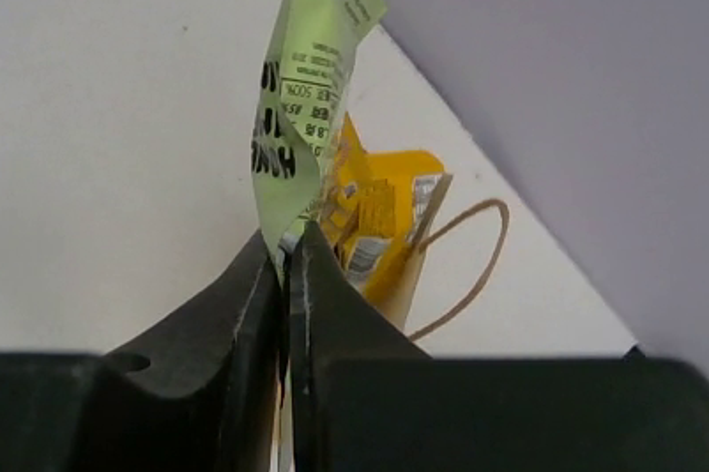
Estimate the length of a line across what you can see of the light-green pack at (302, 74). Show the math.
Physical size ≈ 1.5 cm
Opposite edges: (265, 64), (346, 87)
Size in the image = √((346 − 265)² + (87 − 64)²) = 84 px
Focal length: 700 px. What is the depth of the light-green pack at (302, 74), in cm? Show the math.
Depth = focal length × physical size / size in the image = 700 × 1.5 / 84 = 12.5 cm
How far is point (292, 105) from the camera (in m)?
0.11
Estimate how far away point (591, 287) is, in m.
0.65
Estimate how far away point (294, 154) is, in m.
0.11
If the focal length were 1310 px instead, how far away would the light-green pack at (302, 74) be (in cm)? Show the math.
Depth = focal length × physical size / size in the image = 1310 × 1.5 / 84 = 23.4 cm
